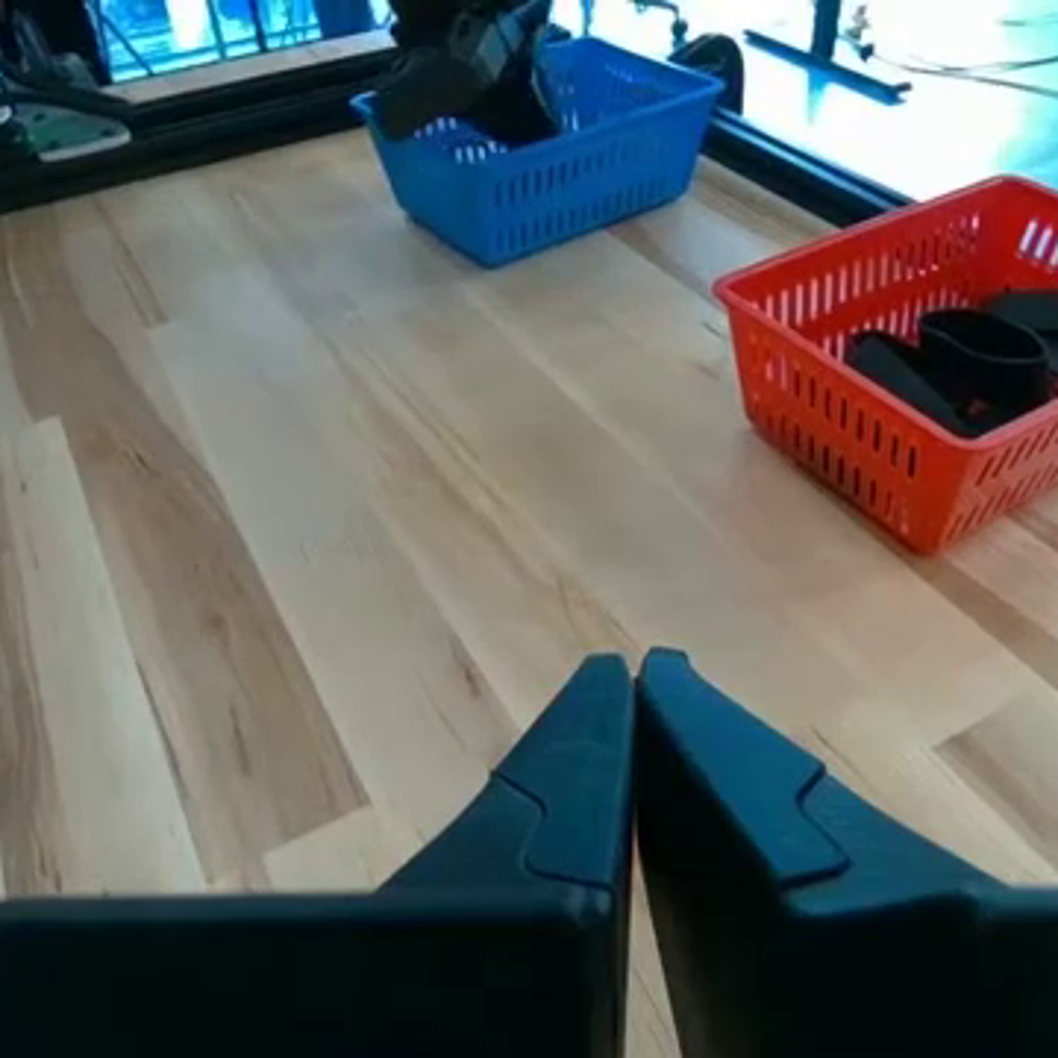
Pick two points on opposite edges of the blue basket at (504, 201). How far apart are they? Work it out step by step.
Actual size ≈ 16.3 cm
Opposite edges: (392, 190), (713, 104)
Size in pixels = √((713 − 392)² + (190 − 104)²) = 332 px
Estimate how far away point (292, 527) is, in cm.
32.6
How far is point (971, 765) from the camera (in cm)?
24.8
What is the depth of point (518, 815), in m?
0.07
